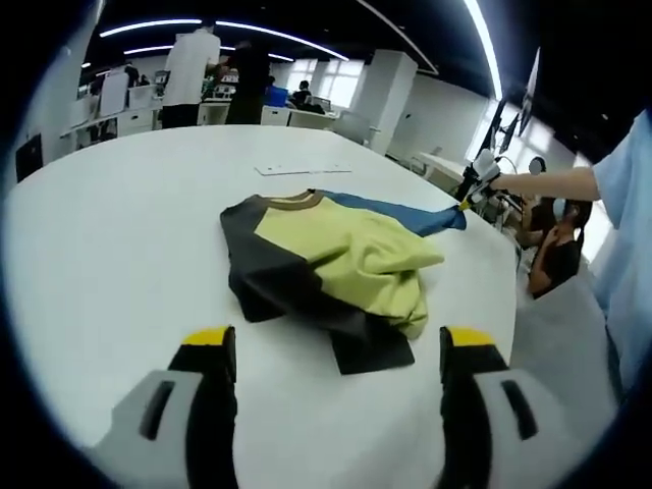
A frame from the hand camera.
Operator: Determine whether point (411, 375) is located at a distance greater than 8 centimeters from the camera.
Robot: yes
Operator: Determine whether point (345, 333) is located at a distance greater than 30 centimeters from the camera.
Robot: no
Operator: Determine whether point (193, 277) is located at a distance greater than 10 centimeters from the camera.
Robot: yes
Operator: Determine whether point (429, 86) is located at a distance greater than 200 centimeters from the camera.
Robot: yes
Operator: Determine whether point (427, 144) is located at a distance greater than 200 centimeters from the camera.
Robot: yes
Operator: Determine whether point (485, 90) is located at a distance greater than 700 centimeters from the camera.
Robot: no
